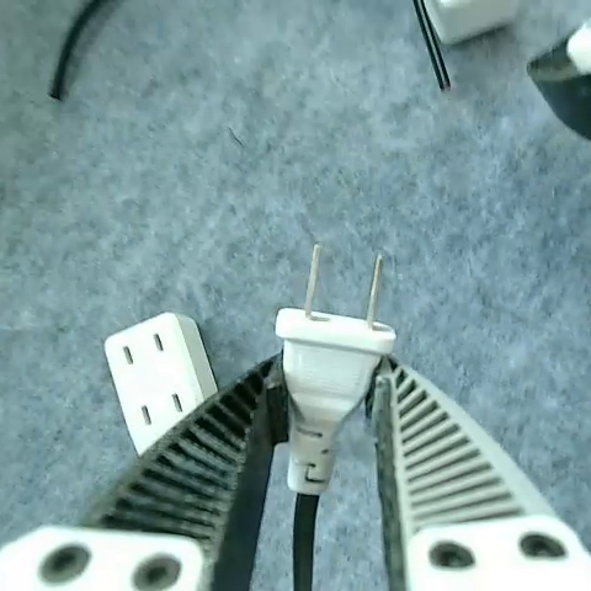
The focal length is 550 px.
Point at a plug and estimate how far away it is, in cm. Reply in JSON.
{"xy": [335, 346], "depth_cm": 12.3}
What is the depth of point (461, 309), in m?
0.197
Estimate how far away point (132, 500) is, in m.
0.084
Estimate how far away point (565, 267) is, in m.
0.192
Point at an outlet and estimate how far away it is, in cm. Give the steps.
Pixel: (161, 376)
Edges: (117, 395), (209, 364)
Size in pixels = √((209 − 117)² + (395 − 364)²) = 97 px
Physical size ≈ 3.3 cm
Distance = focal length × physical size / size in pixels = 550 × 3.3 / 97 = 18.7 cm
